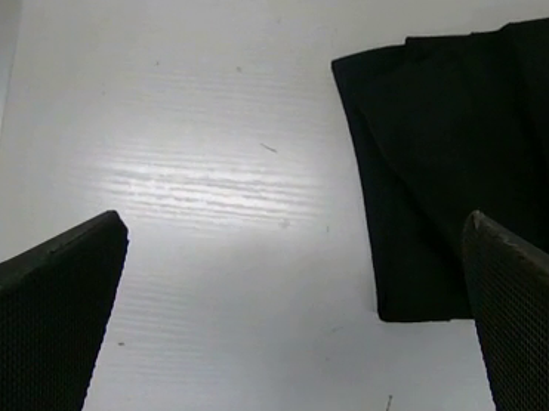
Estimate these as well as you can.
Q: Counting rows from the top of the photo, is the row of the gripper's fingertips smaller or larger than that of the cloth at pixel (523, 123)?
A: larger
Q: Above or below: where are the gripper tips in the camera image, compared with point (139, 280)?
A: above
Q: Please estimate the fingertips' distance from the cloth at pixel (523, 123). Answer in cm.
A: 27
